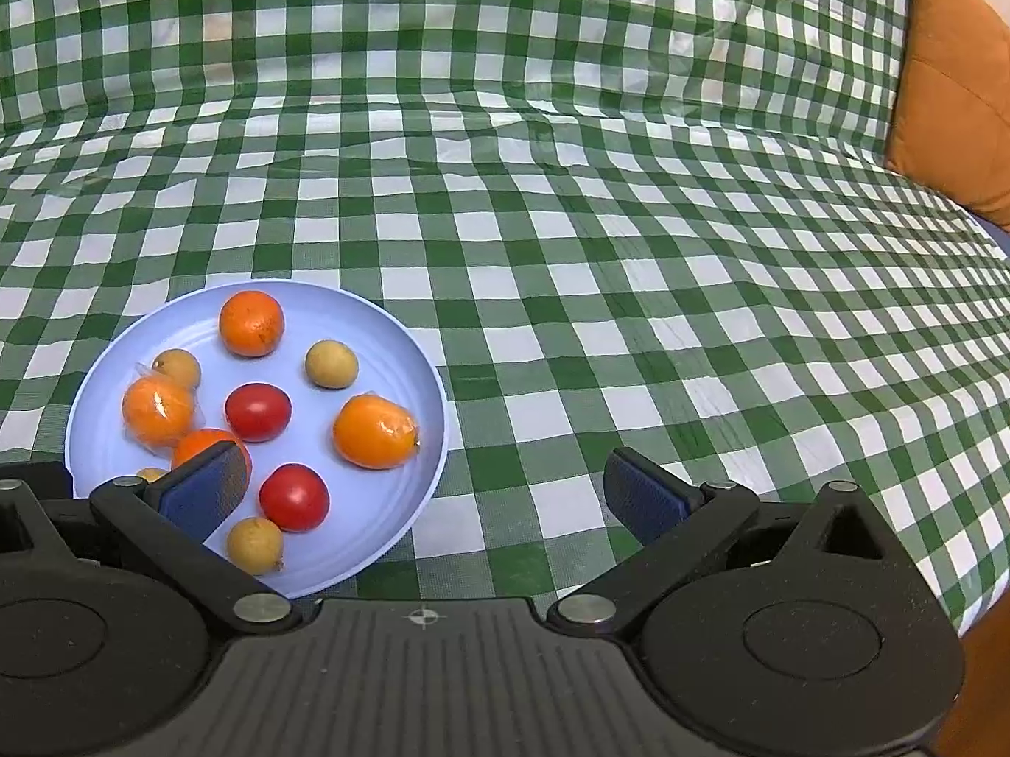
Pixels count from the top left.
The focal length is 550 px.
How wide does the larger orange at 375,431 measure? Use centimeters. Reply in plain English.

The real width of the larger orange at 375,431 is roughly 4.1 centimetres.

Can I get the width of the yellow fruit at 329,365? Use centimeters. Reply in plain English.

Measured across, the yellow fruit at 329,365 comes to 2.9 centimetres.

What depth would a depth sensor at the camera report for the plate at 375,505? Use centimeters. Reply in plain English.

In camera coordinates, the plate at 375,505 has a depth of 25.0 centimetres.

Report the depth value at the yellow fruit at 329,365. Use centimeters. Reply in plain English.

In this image, the depth of the yellow fruit at 329,365 is roughly 29.2 centimetres.

